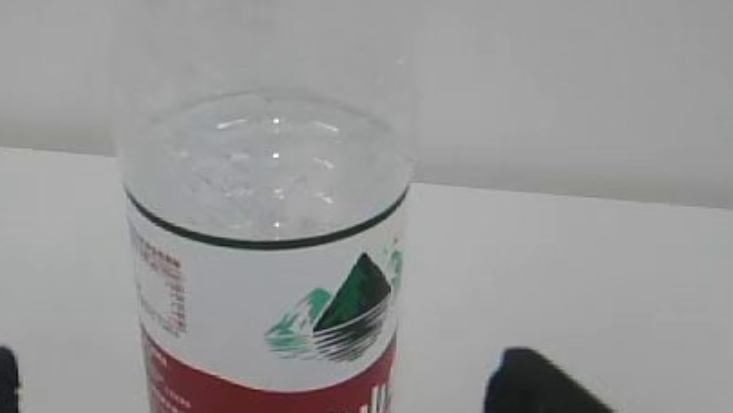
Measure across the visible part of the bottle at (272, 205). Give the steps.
Real size ≈ 5.7 cm
Edges: (129, 205), (404, 205)
Apparent size = 404 − 129 = 275 px
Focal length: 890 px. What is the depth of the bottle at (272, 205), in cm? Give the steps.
Distance = focal length × real size ÷ apparent size = 890 × 5.7 ÷ 275 = 18.4 cm
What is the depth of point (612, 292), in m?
0.348
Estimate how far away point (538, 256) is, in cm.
36.9
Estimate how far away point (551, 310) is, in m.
0.340
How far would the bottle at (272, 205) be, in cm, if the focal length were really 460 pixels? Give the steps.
Distance = focal length × real size ÷ apparent size = 460 × 5.7 ÷ 275 = 9.5 cm
